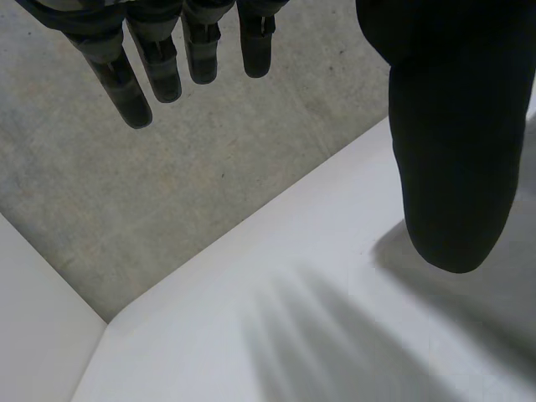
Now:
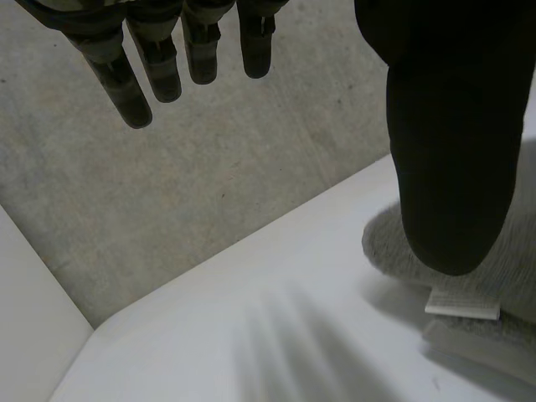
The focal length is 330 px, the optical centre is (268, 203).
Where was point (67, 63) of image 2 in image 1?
[45, 51]
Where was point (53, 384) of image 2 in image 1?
[75, 379]
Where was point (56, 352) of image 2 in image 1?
[73, 348]
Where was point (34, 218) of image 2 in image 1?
[32, 217]
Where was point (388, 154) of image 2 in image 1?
[385, 119]
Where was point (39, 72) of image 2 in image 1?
[17, 63]
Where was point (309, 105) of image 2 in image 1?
[301, 75]
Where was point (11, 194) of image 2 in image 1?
[4, 195]
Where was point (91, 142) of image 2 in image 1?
[81, 133]
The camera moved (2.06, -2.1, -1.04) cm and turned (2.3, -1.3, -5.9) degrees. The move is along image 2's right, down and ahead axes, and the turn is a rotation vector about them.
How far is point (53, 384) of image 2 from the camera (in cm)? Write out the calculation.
Same point in image 1: (75, 379)
Lens distortion: small
Corrected for the turn = (75, 379) rotated by (-2.3, 1.3, 5.9) degrees = (63, 373)
Shift in y = 373 - 384 = -11 px
Pixels from centre = 373 - 203 = 170 px
Depth = (focal length * move down - pixels from centre * move ahead) / shift = (330 * (-2.1) - 170 * (-1.04)) / (-11) = (-693 - (-176.8)) / (-11) = -516.2 / (-11) = 46.9 cm
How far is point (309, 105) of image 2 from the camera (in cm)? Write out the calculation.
Same point in image 1: (301, 75)
Lens distortion: small
Corrected for the turn = (301, 75) rotated by (-2.3, 1.3, 5.9) degrees = (320, 94)
Shift in x = 320 - 309 = 11 px
Pixels from centre = 320 - 268 = 52 px
Depth = (focal length * move right - pixels from centre * move ahead) / shift = (330 * 2.06 - 52 * (-1.04)) / 11 = (679.8 - (-54.08)) / 11 = 733.88 / 11 = 66.7 cm
